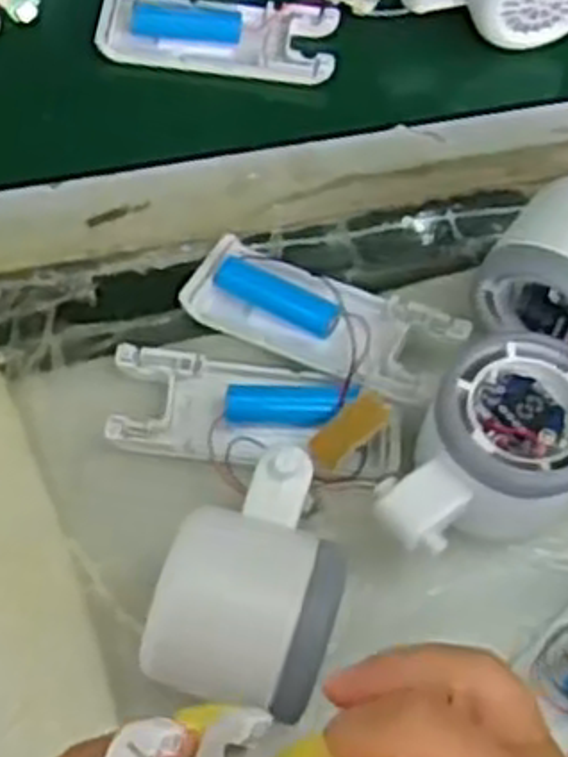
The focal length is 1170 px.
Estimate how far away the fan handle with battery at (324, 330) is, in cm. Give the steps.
Endpoints: (191, 274), (445, 365)
Physical span ≈ 10.3 cm
Span in pixels = sqrt((445 - 191)^2 + (365 - 274)^2) = 270 px
Distance from the camera = focal length * physical span / span in pixels = 1170 * 10.3 / 270 = 44.6 cm
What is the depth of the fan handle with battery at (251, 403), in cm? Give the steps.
Endpoints: (108, 416), (400, 463)
Physical span ≈ 10.7 cm
Span in pixels = sqrt((400 - 108)^2 + (463 - 416)^2) = 296 px
Distance from the camera = focal length * physical span / span in pixels = 1170 * 10.7 / 296 = 42.3 cm
